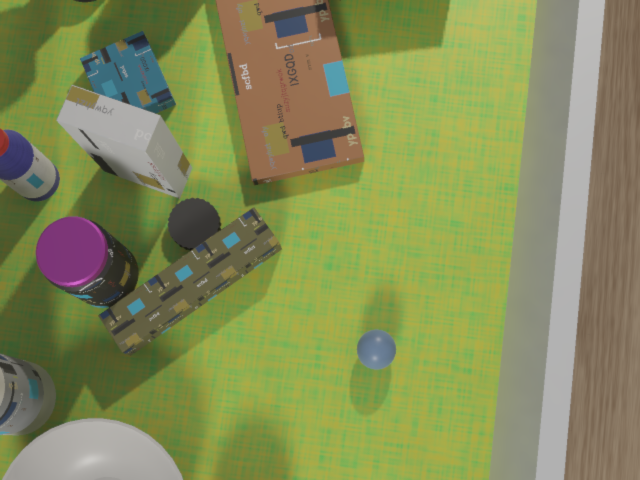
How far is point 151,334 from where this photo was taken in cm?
102.0

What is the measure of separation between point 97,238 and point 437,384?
1.209 ft

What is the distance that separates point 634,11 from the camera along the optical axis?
204.6cm

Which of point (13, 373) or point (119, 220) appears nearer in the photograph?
point (13, 373)

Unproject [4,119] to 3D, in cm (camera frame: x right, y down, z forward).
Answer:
(-34.5, -13.2, 110.4)

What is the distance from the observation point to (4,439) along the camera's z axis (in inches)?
40.66

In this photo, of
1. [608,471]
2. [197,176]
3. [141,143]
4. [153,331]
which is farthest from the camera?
[608,471]

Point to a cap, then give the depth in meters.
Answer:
(193, 222), 1.055 meters

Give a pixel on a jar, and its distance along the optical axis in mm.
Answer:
(86,261), 928 mm

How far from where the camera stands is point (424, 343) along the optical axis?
1034mm

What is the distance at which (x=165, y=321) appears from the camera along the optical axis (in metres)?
1.011

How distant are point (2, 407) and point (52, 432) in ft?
0.287

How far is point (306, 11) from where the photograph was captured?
1092mm

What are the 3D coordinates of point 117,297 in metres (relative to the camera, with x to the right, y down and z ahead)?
(-0.205, 0.058, 1.025)

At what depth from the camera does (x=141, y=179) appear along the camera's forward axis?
1051 mm

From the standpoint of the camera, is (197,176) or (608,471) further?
(608,471)

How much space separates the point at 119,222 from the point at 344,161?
24.8 cm

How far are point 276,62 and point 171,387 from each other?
1.182 ft

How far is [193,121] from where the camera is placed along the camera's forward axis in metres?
1.094
